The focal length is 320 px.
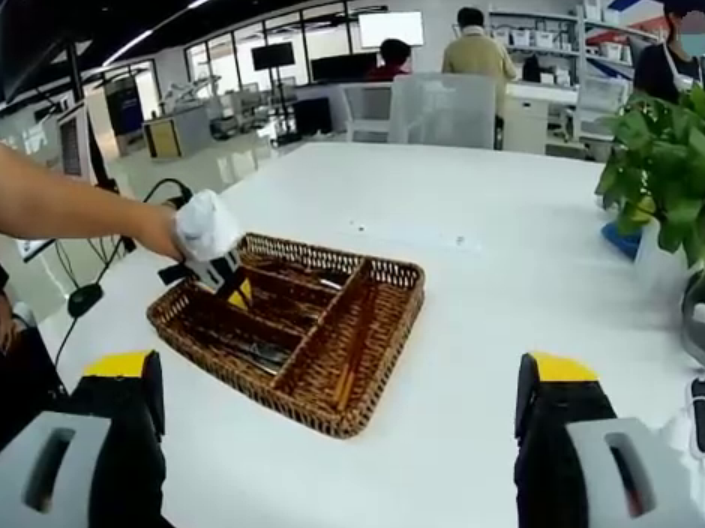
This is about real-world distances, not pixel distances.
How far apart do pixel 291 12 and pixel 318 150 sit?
5.454 meters

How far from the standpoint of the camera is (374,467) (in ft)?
0.880

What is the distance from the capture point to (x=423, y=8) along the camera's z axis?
3.902 metres

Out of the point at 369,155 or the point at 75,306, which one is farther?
the point at 369,155

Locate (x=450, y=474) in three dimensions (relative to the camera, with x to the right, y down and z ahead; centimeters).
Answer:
(9.6, 21.0, 24.9)

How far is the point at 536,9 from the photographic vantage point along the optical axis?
3124mm

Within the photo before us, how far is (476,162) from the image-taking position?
894 millimetres

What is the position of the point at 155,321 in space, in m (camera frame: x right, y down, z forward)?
(-0.284, 0.095, 0.394)

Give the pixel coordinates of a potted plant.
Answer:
(693,189)

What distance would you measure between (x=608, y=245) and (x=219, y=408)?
74.6 cm

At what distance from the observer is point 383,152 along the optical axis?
3.441 feet

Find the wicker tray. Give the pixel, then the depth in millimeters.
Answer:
(356, 369), 372 millimeters

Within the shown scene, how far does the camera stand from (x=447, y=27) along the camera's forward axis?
3.927 m

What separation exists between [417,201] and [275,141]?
4.321m

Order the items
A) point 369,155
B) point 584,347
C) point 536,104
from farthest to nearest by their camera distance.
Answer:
point 536,104 > point 369,155 > point 584,347

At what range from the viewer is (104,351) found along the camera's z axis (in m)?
0.396

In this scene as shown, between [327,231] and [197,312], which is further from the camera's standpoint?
[327,231]

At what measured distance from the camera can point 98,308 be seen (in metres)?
0.485

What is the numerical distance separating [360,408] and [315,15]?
6368mm
